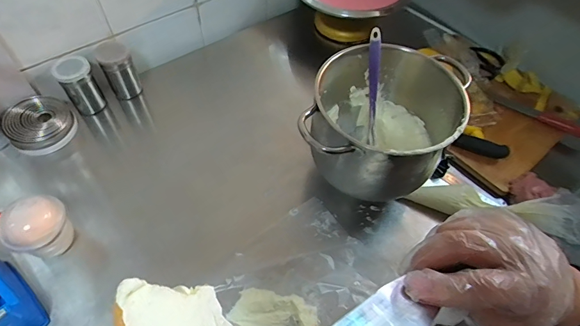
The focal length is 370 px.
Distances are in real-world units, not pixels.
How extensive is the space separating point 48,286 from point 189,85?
654mm

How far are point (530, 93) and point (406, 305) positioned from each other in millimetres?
813

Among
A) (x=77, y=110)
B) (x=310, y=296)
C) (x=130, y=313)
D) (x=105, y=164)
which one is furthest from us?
(x=105, y=164)

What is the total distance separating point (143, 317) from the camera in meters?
0.15

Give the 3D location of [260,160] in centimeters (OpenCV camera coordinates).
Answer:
(-6.2, -0.6, 80.1)

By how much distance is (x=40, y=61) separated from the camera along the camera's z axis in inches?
28.99

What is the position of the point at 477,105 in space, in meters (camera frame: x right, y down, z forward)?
(0.400, -0.122, 0.797)

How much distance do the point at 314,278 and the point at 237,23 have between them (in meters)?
0.69

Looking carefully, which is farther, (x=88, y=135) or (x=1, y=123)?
(x=88, y=135)

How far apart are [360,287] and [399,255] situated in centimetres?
9.0

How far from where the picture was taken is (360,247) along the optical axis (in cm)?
63.9

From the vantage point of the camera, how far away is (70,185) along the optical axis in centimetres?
87.9

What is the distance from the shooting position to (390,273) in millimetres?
616

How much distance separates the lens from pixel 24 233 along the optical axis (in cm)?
55.6

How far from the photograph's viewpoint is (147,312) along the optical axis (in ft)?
0.50

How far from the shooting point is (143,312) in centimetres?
15.3

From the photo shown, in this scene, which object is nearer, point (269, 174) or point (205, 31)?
point (269, 174)

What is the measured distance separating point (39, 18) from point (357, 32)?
658mm

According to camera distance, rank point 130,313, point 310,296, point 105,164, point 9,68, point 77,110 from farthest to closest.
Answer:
point 105,164 → point 77,110 → point 9,68 → point 310,296 → point 130,313

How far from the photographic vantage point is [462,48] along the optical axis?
0.79 m

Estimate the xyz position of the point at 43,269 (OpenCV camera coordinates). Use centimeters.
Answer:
(-41.6, 18.0, 63.2)

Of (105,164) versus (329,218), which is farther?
(105,164)

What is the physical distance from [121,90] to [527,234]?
0.80m
